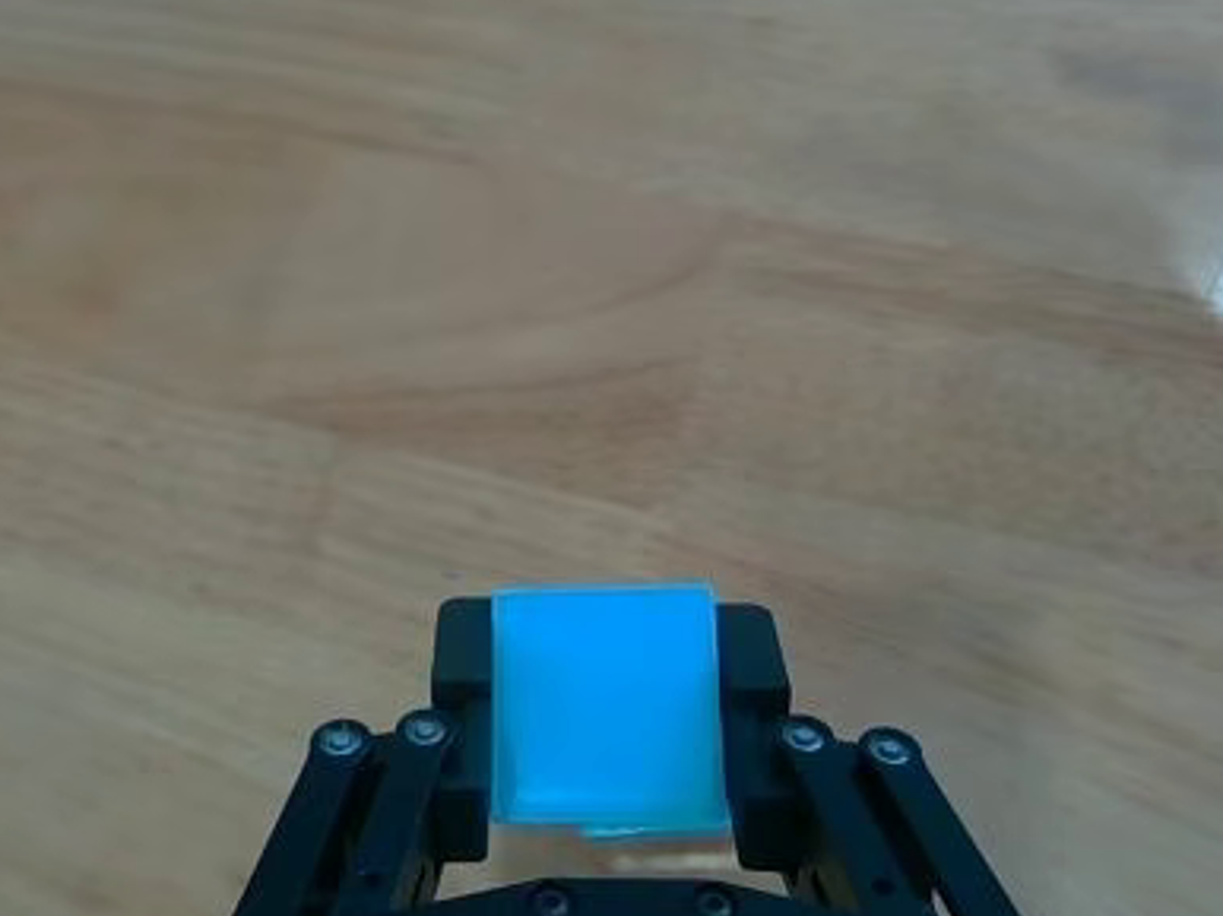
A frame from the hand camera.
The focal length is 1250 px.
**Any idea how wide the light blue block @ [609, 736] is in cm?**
2.8cm or so.

